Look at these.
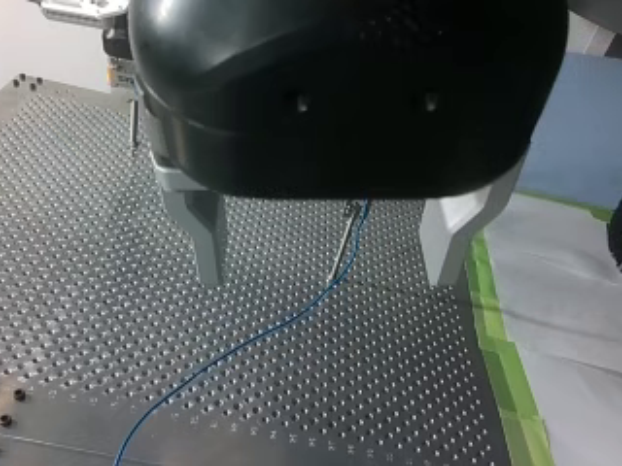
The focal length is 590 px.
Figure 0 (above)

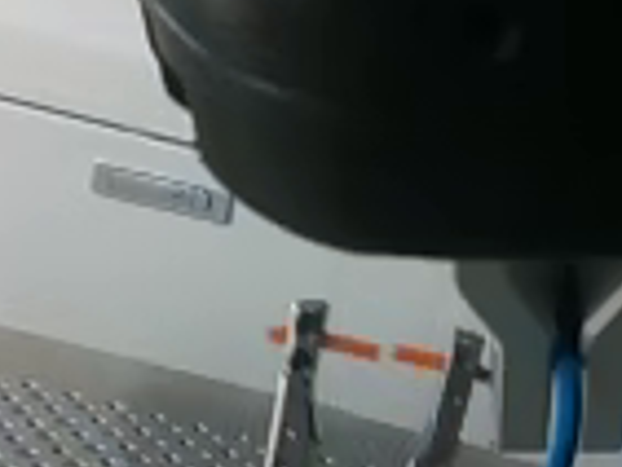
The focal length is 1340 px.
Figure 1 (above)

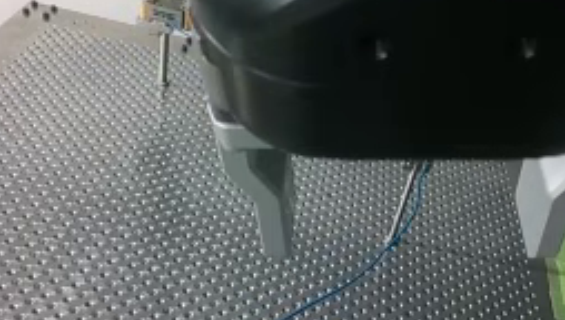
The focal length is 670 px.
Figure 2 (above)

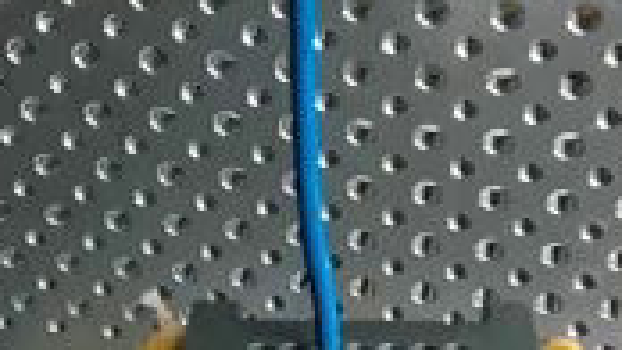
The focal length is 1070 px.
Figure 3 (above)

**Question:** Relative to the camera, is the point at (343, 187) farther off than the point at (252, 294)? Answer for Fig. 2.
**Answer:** yes

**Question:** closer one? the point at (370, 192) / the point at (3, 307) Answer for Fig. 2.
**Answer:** point at (3, 307)

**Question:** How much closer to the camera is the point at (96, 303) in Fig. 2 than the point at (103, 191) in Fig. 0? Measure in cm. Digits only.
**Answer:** 19.3

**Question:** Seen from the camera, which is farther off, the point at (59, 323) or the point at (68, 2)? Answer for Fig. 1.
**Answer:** point at (68, 2)

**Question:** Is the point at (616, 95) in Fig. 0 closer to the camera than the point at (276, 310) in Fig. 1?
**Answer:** no

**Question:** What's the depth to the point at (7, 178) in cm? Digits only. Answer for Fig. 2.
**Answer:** 77.8

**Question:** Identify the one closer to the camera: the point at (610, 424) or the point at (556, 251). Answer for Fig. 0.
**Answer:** point at (610, 424)

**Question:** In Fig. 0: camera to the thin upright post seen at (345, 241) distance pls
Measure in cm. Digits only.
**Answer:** 75.1

